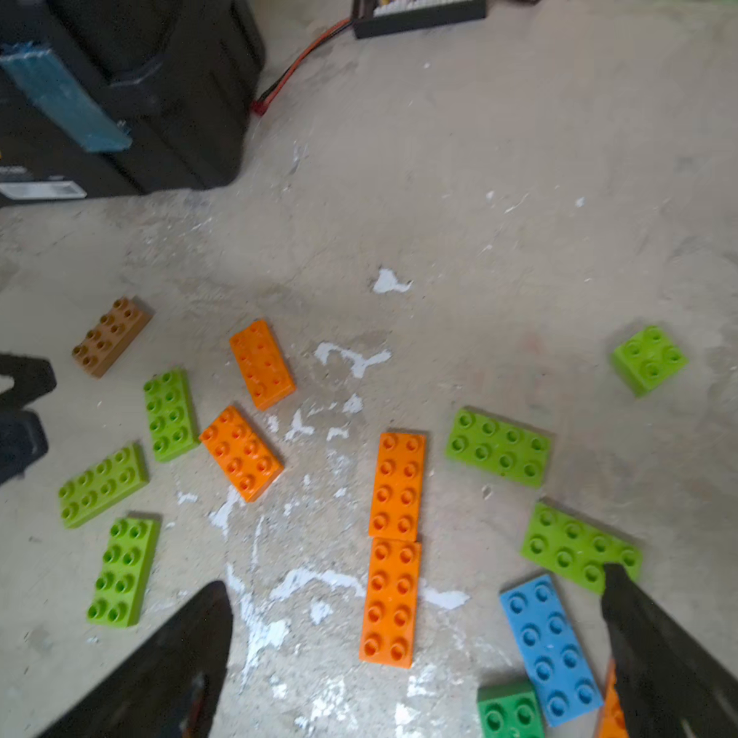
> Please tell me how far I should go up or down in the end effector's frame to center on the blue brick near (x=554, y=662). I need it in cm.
15.2 cm down
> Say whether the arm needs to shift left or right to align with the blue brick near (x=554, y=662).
right
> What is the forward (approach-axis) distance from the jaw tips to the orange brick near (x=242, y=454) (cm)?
17.9 cm
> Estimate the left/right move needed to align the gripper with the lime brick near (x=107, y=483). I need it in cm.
23.2 cm to the left
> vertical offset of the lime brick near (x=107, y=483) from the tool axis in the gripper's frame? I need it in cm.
12.2 cm down
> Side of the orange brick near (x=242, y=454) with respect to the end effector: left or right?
left
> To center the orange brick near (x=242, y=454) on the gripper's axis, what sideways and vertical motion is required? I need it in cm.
12.6 cm to the left, then 9.9 cm down
